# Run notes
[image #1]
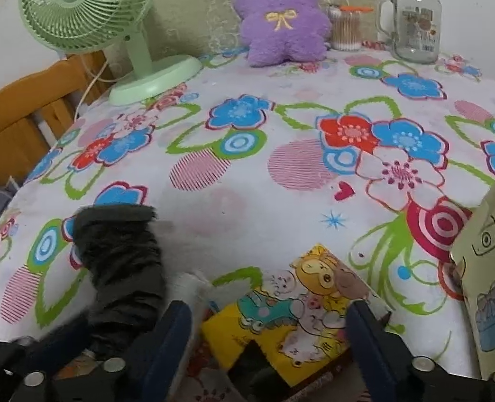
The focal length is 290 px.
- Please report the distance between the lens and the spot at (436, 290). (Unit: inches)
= 5.0
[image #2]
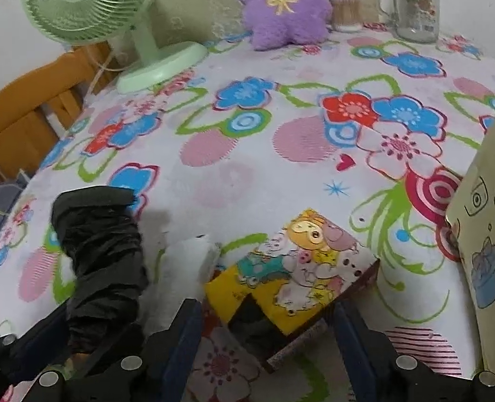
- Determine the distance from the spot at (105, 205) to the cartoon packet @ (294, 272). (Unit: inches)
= 4.2
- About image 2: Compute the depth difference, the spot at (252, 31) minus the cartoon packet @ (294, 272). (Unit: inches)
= 11.1
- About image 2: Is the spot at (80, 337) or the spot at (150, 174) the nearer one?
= spot at (80, 337)
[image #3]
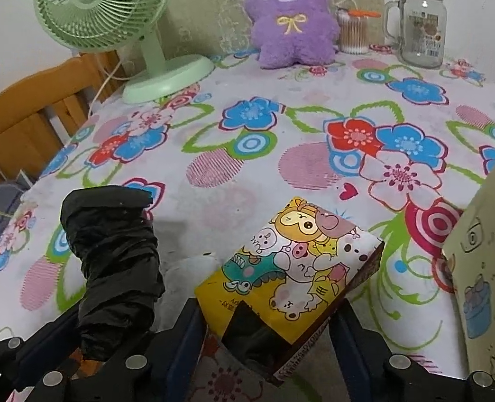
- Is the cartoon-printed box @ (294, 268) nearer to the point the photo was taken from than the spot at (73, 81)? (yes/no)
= Yes.
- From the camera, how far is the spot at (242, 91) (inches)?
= 14.8
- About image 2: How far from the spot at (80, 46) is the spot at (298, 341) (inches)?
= 26.3
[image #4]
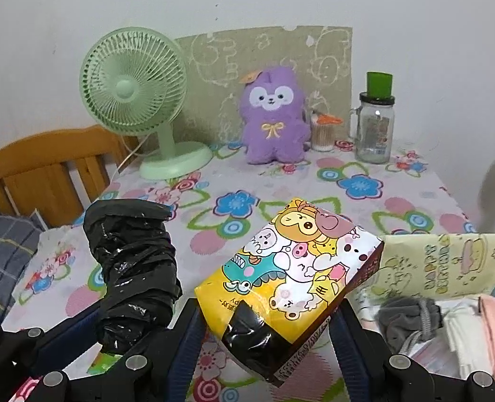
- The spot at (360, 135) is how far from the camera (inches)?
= 21.5
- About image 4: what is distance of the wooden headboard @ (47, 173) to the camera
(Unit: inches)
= 32.2
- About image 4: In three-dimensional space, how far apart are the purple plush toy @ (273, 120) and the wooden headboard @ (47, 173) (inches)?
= 30.2
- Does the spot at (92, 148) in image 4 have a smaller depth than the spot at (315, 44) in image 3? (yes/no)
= No.
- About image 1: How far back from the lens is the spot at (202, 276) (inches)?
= 6.5
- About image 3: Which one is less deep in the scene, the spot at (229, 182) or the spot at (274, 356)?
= spot at (274, 356)
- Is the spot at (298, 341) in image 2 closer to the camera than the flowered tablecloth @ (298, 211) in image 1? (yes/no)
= Yes.
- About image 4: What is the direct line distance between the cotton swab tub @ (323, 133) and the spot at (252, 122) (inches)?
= 6.1
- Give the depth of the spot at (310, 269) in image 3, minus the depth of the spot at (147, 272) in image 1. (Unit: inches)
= -1.2
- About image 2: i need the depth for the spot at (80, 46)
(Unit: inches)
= 19.3
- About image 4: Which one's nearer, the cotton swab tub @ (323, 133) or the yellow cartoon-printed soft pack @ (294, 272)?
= yellow cartoon-printed soft pack
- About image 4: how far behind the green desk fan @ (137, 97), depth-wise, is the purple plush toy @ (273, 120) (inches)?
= 3.9
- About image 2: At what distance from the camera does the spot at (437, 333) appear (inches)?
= 4.3
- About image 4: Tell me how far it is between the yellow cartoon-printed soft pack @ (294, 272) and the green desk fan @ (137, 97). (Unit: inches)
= 18.4
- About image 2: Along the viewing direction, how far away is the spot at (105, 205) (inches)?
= 5.9
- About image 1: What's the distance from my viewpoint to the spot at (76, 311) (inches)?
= 6.5
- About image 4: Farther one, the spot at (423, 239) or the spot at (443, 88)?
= spot at (443, 88)
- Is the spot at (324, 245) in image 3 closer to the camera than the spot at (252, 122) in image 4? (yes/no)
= Yes.
